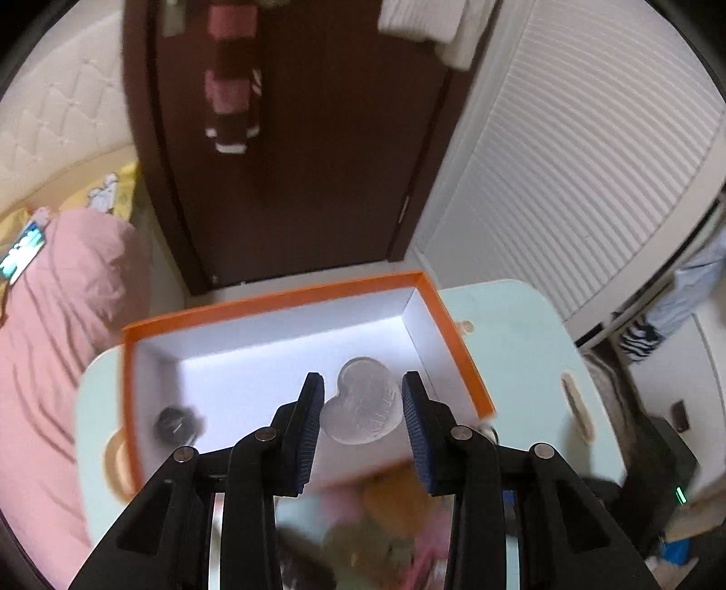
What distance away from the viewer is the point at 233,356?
21.9 cm

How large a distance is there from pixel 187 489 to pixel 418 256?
101.1cm

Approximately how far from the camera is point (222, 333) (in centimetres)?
19.7

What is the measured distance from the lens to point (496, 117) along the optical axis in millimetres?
513

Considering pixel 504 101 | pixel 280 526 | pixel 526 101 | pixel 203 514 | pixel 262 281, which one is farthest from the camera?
pixel 262 281

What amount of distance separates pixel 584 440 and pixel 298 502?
0.32 meters

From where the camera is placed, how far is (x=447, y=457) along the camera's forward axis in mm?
69

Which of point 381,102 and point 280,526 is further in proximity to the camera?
point 381,102

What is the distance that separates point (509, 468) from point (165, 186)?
0.74 m

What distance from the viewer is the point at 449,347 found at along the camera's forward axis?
8.05 inches

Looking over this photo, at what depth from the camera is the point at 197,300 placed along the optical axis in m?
0.83

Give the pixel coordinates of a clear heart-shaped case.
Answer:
(363,406)

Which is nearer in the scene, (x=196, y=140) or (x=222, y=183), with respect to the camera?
(x=196, y=140)

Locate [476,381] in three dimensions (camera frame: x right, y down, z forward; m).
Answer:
(0.080, 0.051, 0.180)

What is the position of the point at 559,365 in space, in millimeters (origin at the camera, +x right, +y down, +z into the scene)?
(243, 71, 278)

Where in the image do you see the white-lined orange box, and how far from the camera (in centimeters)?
[282,297], 19.4 centimeters

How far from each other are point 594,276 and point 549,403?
0.33 metres

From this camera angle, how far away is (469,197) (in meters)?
0.69

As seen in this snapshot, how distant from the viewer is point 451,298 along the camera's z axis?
0.992ft
